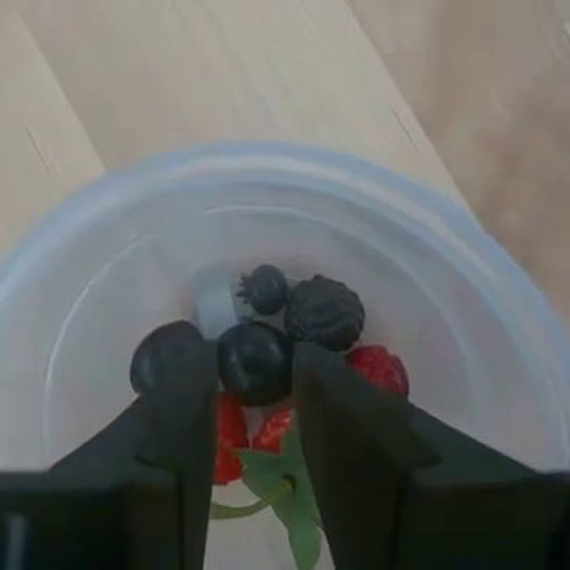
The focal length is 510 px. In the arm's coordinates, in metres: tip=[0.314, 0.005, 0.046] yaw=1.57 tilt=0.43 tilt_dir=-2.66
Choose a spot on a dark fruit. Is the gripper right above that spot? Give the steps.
Dark fruit: pixel (326, 314)
Going straight down, the gripper lands at: (286, 344)
Gap right in the picture ≈ 0.013 m
Gap up in the picture ≈ 0.010 m
Picture right, in the arm's axes = (cos(yaw), sin(yaw)) = (cos(1.57), sin(1.57)) = (0.001, 1.000)
Picture up, in the arm's axes = (-sin(yaw), cos(yaw)) = (-1.000, 0.001)
Move = gap right × picture right + gap up × picture up = 0.013 × (0.001, 1.000) + 0.010 × (-1.000, 0.001) = (-0.010, 0.013) m
New position = tip + move = (0.314, 0.005) + (-0.010, 0.013) = (0.304, 0.018) m
Distance to move = √((-0.010)² + 0.013²) = 0.016 m
Lined up (within 0.02 m)? 0.016 < 0.02, so yes
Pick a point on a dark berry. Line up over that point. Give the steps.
Dark berry: pixel (263, 293)
Going straight down, the gripper lands at: (286, 344)
Gap right in the picture ≈ -0.005 m
Gap up in the picture ≈ 0.016 m
Picture right, in the arm's axes = (cos(yaw), sin(yaw)) = (cos(1.57), sin(1.57)) = (0.001, 1.000)
Picture up, in the arm's axes = (-sin(yaw), cos(yaw)) = (-1.000, 0.001)
Move = gap right × picture right + gap up × picture up = -0.005 × (0.001, 1.000) + 0.016 × (-1.000, 0.001) = (-0.016, -0.005) m
New position = tip + move = (0.314, 0.005) + (-0.016, -0.005) = (0.298, 0.000) m
Distance to move = √((-0.016)² + (-0.005)²) = 0.017 m
Lined up before the move (within 0.02 m)? 0.017 < 0.02, so yes
